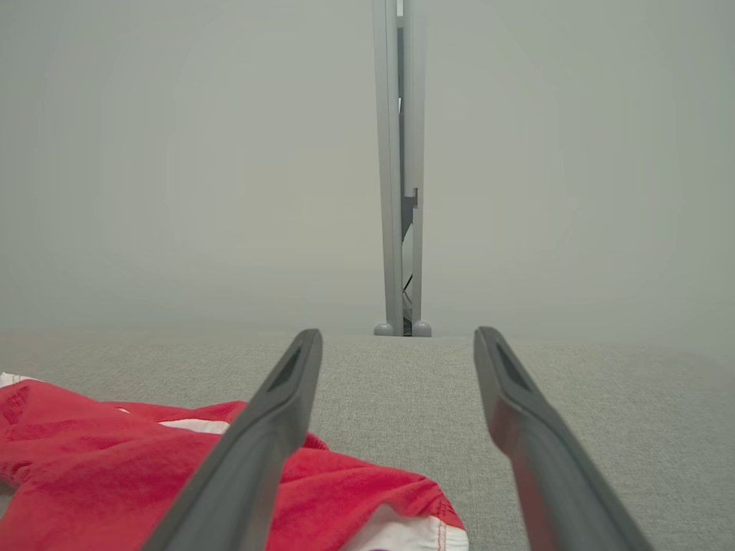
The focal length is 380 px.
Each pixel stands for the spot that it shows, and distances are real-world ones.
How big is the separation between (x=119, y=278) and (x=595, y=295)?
937 millimetres

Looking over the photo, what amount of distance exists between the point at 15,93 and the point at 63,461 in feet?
2.545

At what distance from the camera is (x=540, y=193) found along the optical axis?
2.086ft

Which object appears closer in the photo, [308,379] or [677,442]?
[308,379]

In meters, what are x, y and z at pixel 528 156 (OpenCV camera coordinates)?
(0.266, -0.197, 0.622)

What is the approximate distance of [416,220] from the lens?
69.0 centimetres

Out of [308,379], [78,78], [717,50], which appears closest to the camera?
[308,379]

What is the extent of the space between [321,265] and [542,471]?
26.86 inches

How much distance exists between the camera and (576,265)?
66.4 centimetres

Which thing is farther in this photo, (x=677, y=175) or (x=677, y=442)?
(x=677, y=175)

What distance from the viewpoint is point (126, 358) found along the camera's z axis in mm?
425

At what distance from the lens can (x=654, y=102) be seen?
56.5 cm

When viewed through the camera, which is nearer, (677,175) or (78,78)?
(677,175)

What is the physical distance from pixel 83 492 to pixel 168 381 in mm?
165

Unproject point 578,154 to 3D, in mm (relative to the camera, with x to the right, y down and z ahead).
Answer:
(344, -198, 608)

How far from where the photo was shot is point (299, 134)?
0.660 meters

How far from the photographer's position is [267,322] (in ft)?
2.575

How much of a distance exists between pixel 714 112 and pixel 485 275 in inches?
17.06

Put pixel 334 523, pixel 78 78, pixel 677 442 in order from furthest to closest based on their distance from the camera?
pixel 78 78 → pixel 677 442 → pixel 334 523

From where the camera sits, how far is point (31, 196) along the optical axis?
75.7 centimetres

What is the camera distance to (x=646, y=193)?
0.606 m

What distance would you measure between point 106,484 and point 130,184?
0.656 metres

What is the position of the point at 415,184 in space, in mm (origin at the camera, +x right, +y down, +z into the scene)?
(84, -159, 670)
